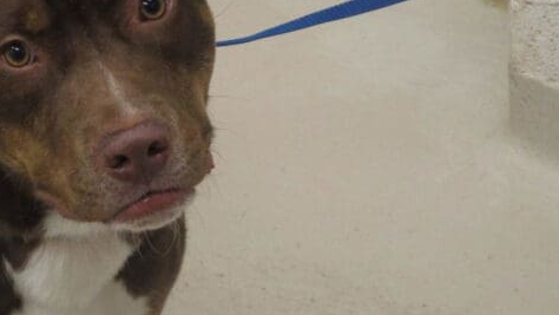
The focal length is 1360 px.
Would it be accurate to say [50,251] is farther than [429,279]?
No

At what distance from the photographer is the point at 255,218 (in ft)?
10.8

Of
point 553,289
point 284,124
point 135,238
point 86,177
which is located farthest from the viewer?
point 284,124

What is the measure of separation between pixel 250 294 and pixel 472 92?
3.11ft

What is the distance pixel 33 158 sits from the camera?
6.08 ft

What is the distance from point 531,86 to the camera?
3378mm

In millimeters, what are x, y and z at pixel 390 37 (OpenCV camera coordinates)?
(318, -344, 3894)

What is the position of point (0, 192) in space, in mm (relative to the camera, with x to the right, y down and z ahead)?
(-409, 52, 1980)

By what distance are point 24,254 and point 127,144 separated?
1.30 ft

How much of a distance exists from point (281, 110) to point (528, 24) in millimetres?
722

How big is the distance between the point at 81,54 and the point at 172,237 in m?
0.48

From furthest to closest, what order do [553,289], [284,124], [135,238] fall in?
[284,124] > [553,289] > [135,238]

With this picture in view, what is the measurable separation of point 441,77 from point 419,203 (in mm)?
548

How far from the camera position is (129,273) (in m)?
2.17

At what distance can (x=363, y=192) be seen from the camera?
335 cm

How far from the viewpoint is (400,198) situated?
3329 millimetres

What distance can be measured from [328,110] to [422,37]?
43 cm

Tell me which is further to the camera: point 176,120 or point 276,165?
point 276,165

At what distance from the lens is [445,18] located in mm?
3944

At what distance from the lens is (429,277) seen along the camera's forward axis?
3101mm

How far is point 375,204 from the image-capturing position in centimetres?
331

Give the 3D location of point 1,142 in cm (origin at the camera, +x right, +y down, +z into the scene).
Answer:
(-39, -2, 187)
